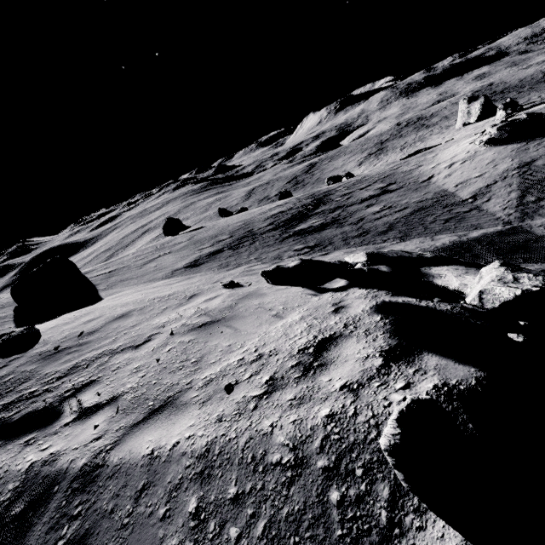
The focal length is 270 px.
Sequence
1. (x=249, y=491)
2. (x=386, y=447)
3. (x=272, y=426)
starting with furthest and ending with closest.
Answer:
(x=272, y=426), (x=249, y=491), (x=386, y=447)

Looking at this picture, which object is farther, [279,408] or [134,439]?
[134,439]

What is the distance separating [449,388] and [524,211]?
43.9ft

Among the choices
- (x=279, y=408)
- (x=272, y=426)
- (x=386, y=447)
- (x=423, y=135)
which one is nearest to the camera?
(x=386, y=447)

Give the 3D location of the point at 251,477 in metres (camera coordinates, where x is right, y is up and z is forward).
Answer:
(-0.16, -1.56, 2.08)

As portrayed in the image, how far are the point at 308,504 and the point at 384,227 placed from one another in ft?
42.1

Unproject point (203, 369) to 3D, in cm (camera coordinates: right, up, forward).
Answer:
(-108, -151, 425)

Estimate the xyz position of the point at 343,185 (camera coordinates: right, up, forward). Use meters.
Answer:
(6.47, 7.94, 24.78)

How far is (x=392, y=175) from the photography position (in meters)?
22.1

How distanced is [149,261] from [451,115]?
7903 centimetres

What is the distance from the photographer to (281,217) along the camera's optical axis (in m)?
20.3

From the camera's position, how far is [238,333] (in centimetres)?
526

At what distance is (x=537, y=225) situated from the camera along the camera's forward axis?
402 inches

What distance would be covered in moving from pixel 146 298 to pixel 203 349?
5.65 metres

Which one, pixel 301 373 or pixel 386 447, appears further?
pixel 301 373

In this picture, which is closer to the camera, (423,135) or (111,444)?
(111,444)

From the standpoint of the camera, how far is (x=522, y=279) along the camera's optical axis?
8.82 feet

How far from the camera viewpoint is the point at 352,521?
1.67 metres

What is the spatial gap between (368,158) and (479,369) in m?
67.9

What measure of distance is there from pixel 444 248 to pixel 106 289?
15.7 metres

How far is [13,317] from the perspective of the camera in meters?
12.8

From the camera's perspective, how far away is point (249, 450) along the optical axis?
2.23 m

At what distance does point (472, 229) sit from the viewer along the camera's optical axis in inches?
438
